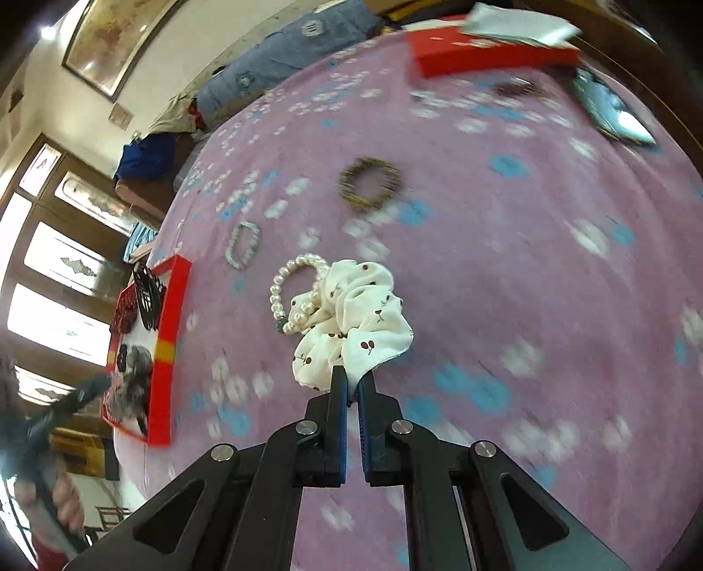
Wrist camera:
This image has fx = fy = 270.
[INFO] the spot at pixel column 551, row 369 depth: 11.4 centimetres
[INFO] closer: the spot at pixel column 430, row 168 or the spot at pixel column 165, row 131: the spot at pixel column 430, row 168
[INFO] the spot at pixel column 436, row 328–the spot at pixel column 165, row 131 distance: 215.0 centimetres
[INFO] the spot at pixel column 201, row 222 camera depth: 37.9 centimetres
